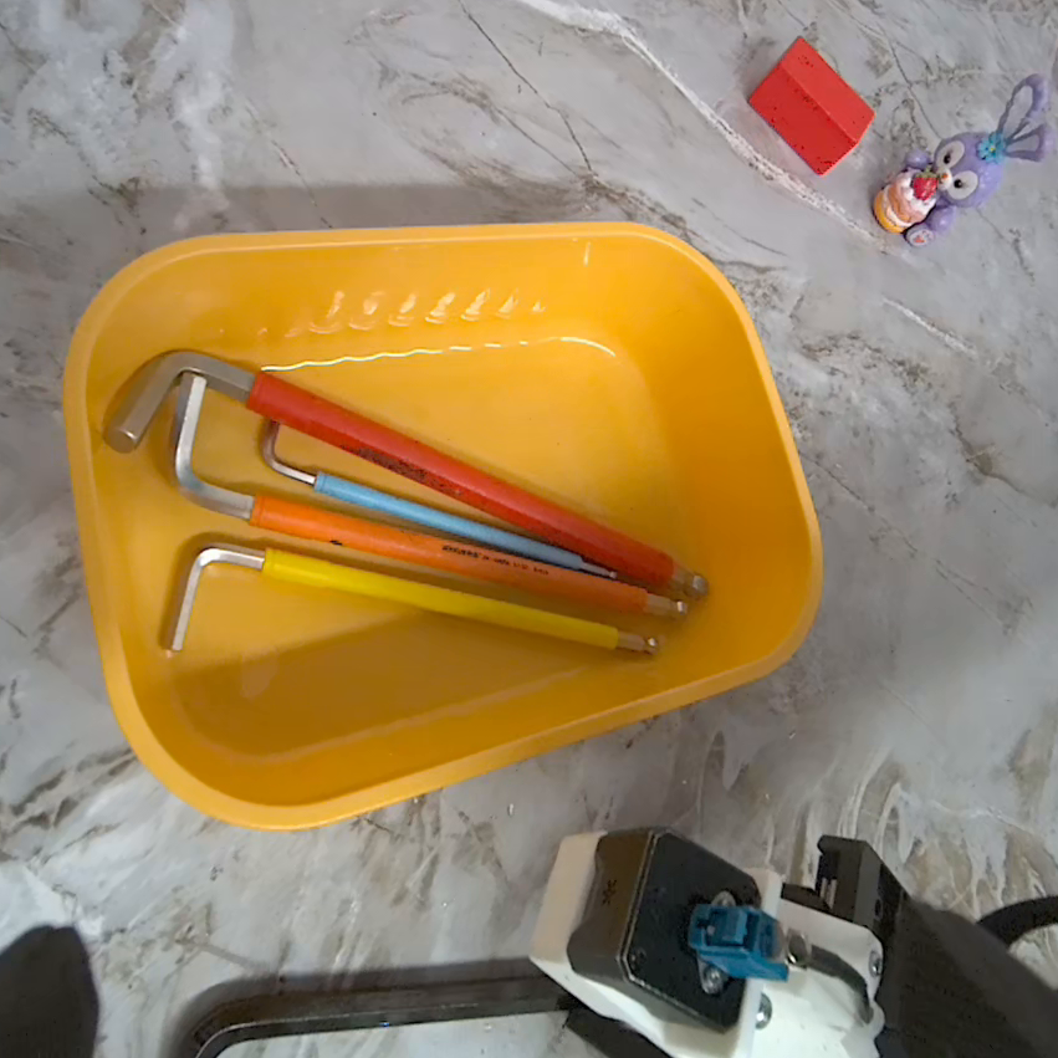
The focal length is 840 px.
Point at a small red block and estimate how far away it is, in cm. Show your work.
Position in the image: (811, 106)
Edges: (774, 68), (852, 150)
Span in pixels = √((852 − 774)² + (150 − 68)²) = 113 px
Actual span ≈ 5.7 cm
Depth = focal length × actual span ÷ span in pixels = 840 × 5.7 ÷ 113 = 42.4 cm
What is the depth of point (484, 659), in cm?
31.1
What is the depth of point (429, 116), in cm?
37.1
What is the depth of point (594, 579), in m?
0.32
